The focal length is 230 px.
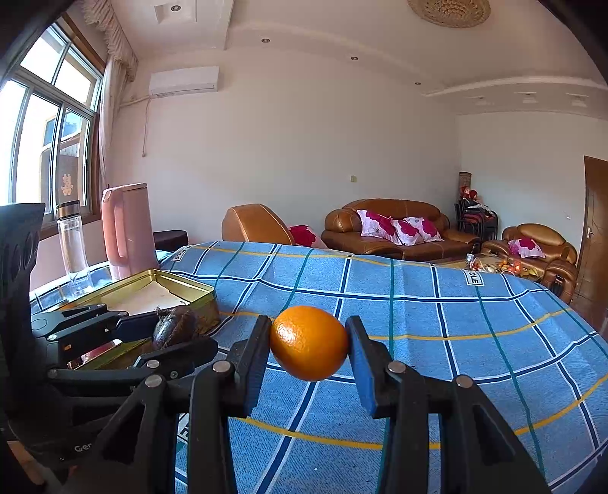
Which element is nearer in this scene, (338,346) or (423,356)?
(338,346)

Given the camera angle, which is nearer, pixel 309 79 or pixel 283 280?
pixel 283 280

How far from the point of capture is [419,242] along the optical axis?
2.44 meters

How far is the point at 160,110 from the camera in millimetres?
1771

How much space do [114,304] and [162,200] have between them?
2303 millimetres

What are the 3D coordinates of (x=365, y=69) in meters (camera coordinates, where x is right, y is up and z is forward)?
(0.836, 2.726, 2.392)

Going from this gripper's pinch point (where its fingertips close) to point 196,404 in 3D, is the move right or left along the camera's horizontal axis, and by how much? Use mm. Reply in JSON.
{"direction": "left", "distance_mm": 34}

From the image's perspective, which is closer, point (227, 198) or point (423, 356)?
point (423, 356)

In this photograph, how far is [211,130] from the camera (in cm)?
208.6

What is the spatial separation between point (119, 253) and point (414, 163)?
12.186ft

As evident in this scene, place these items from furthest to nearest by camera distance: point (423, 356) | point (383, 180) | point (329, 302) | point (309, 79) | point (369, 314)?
point (383, 180), point (309, 79), point (329, 302), point (369, 314), point (423, 356)

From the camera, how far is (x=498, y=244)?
234.6cm

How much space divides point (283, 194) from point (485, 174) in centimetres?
356.4

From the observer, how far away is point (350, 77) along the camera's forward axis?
2385 mm

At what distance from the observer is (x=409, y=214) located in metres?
2.89

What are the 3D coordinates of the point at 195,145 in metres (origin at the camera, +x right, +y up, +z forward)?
(-1.193, 1.249, 2.075)

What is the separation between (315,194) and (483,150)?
331.2cm

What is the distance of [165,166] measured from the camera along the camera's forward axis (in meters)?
2.02

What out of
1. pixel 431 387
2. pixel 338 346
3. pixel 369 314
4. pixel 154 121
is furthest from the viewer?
pixel 154 121

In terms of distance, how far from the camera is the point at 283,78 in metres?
2.13

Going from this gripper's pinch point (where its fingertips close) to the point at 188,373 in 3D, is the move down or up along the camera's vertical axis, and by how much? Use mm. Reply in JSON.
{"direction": "down", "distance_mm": 27}

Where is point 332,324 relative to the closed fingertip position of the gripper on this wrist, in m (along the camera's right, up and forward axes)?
(0.011, 0.008, -0.026)

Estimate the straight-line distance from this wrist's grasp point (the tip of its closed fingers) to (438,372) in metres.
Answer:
0.19

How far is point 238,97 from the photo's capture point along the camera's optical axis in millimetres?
2057

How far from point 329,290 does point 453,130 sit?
4.68 m

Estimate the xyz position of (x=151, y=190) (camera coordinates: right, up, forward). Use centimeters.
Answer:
(-168.5, 77.5, 203.2)

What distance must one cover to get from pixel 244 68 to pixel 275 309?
288.6cm
